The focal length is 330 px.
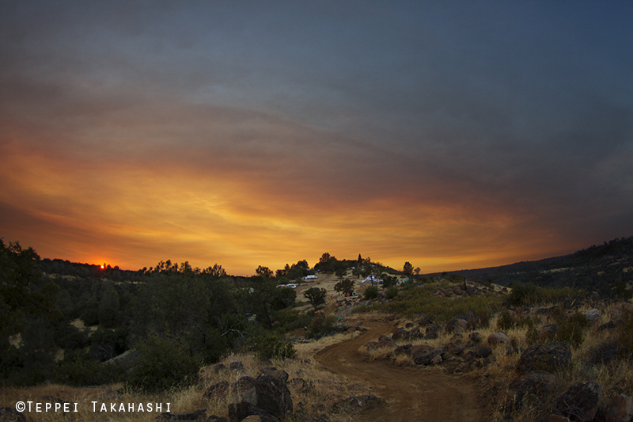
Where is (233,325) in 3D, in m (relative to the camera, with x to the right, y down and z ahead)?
(-5.28, 7.20, 20.94)

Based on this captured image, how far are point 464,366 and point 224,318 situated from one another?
1569 cm

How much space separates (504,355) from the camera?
10617 mm

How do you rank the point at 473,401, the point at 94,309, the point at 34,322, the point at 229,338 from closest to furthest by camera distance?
the point at 473,401, the point at 229,338, the point at 34,322, the point at 94,309

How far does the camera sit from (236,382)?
9.69 metres

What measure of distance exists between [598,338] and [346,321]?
86.4ft

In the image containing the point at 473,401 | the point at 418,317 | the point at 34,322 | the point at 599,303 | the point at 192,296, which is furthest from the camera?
the point at 34,322

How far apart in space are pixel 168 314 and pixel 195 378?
72.4 ft

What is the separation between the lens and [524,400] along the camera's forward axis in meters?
7.06

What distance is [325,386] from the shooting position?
1102cm

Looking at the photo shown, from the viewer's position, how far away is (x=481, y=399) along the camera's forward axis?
8938 millimetres

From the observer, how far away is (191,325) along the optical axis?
29.9 metres

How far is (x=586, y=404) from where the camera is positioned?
6.09 meters

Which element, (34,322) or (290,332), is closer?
(290,332)

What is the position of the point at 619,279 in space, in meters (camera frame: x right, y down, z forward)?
(43.57, 9.88, 47.56)

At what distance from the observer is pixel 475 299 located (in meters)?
28.9

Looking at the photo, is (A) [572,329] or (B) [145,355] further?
(B) [145,355]

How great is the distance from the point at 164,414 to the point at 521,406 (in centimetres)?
809

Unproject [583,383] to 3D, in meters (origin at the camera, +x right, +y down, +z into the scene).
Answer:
(5.10, 3.30, 6.33)

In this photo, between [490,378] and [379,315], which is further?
[379,315]

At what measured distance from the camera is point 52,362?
48.8 m

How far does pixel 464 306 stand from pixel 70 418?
73.7ft

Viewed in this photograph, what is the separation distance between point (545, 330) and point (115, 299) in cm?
8999
